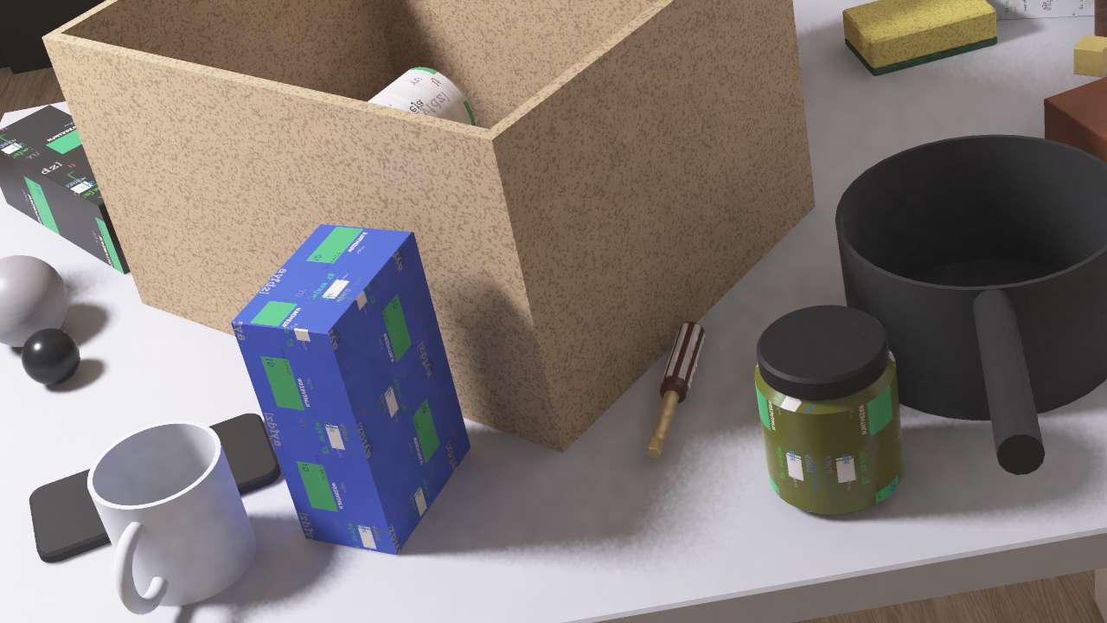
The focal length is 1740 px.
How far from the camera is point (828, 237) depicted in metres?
1.20

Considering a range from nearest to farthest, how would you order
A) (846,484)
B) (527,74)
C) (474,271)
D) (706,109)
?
(846,484) < (474,271) < (706,109) < (527,74)

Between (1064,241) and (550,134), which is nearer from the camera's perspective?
(550,134)

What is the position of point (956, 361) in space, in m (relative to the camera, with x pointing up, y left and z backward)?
(-0.028, -0.231, -0.995)

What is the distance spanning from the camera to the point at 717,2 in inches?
42.45

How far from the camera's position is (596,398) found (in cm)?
107.5

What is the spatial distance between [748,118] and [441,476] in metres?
0.31

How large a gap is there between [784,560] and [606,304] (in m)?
0.20

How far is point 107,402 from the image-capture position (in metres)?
1.20

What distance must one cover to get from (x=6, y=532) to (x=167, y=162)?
26.2 centimetres

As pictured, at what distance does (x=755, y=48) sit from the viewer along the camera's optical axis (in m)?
1.12

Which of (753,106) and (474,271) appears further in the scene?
(753,106)

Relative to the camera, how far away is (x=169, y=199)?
1.19 meters

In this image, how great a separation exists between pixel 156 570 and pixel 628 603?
0.894 feet

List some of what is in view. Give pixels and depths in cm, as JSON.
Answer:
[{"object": "sponge", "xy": [917, 31], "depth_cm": 136.4}, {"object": "ball", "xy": [50, 356], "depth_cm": 119.9}]

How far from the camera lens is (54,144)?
139.7 cm

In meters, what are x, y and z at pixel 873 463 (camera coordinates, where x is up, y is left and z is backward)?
(-0.083, -0.174, -0.949)

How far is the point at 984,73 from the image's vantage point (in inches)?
53.18
